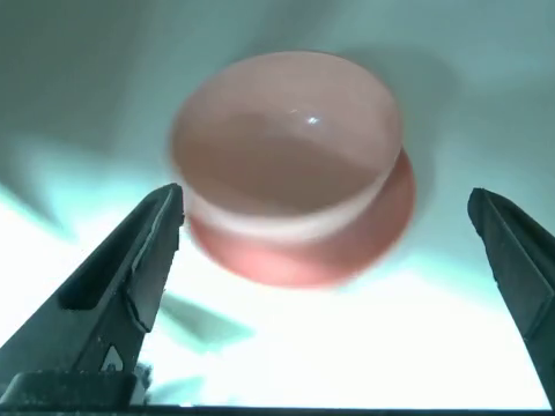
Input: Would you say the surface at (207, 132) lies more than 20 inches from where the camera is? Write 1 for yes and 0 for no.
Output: 0
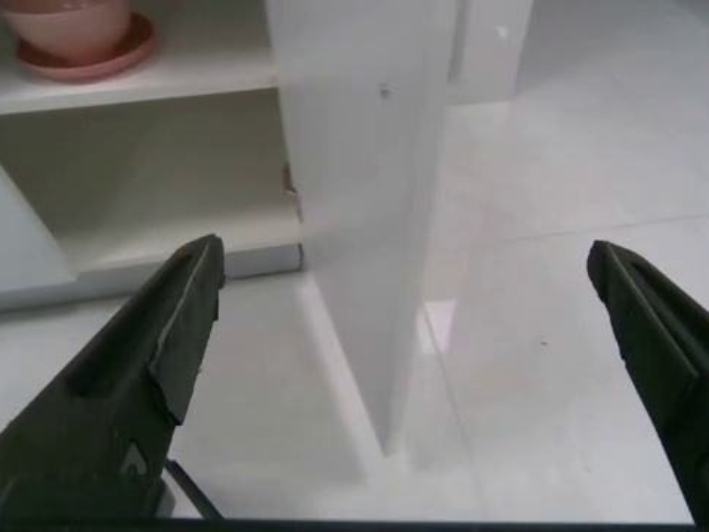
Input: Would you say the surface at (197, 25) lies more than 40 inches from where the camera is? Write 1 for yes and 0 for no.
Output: 0
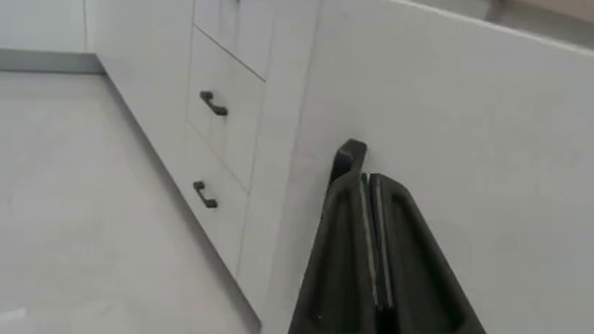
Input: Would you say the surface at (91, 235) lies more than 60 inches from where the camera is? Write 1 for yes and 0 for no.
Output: 0
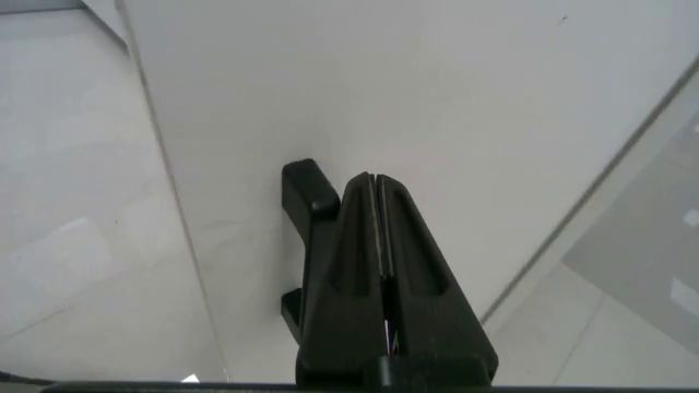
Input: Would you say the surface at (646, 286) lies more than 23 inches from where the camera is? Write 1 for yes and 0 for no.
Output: 1
